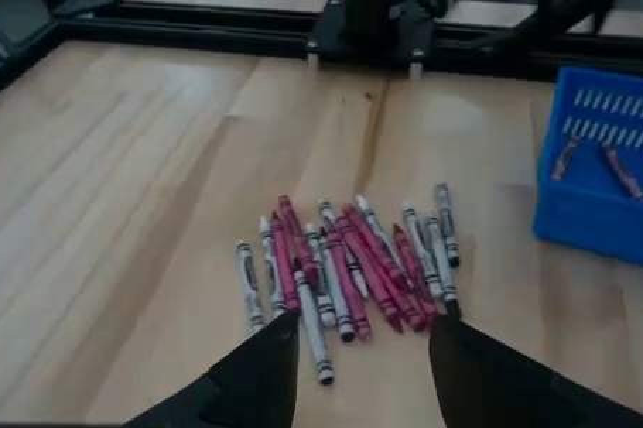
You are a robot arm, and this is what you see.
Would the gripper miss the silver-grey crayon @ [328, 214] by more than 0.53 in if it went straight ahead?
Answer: yes
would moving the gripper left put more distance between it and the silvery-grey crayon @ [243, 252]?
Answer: no
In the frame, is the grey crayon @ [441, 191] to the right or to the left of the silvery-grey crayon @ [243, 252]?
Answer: right
